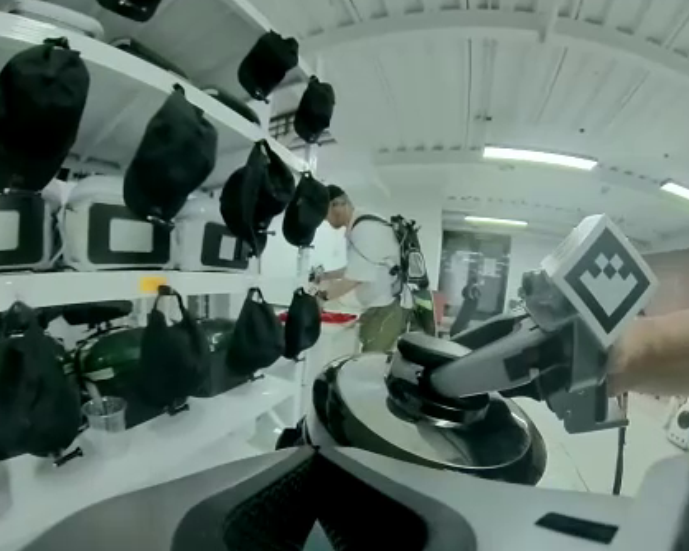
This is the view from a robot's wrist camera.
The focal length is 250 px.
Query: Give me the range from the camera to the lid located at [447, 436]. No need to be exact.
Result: ~17 centimetres
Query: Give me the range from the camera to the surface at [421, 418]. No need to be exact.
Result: ~19 centimetres
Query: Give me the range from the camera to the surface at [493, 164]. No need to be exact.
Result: ~298 centimetres
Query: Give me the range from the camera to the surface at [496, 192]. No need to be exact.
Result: ~414 centimetres
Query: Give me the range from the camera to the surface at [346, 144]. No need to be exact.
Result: ~317 centimetres
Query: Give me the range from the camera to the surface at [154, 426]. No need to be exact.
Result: ~46 centimetres
